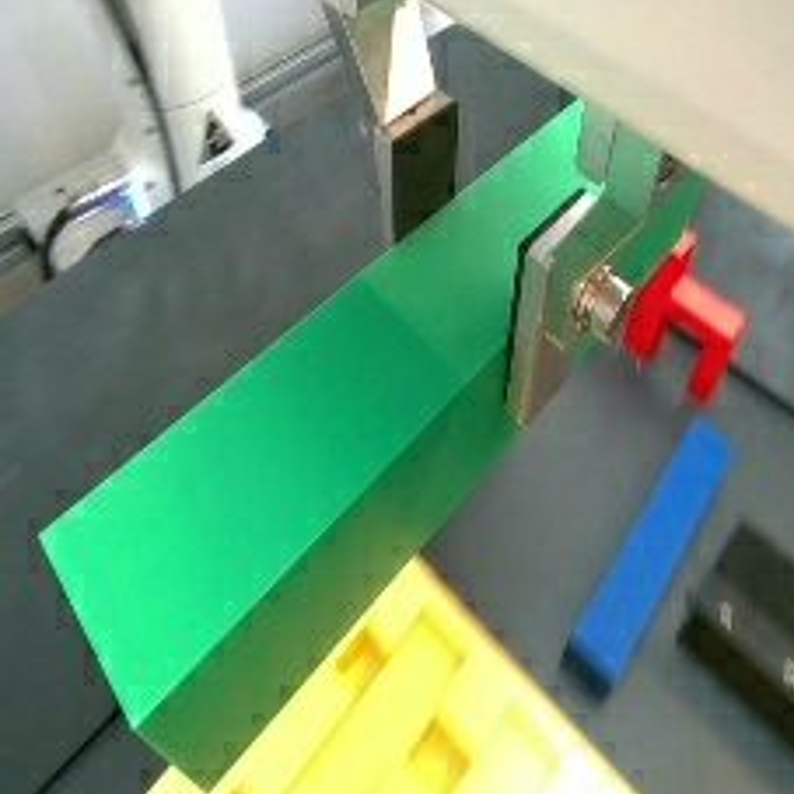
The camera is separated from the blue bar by 15 inches.
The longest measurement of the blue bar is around 8 inches.
